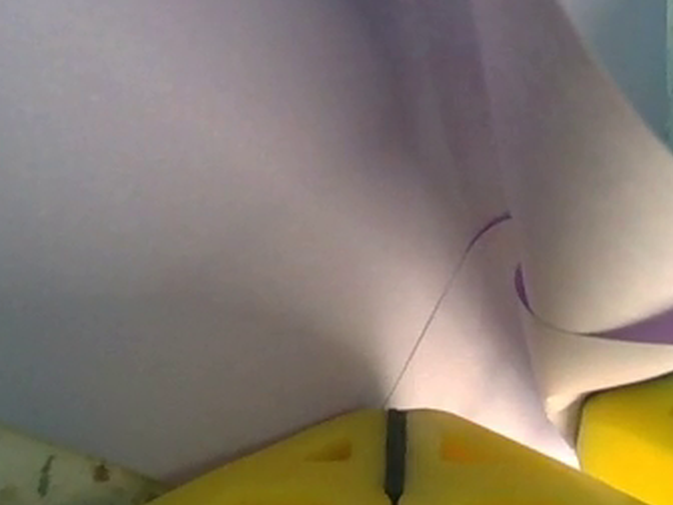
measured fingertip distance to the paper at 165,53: 55mm
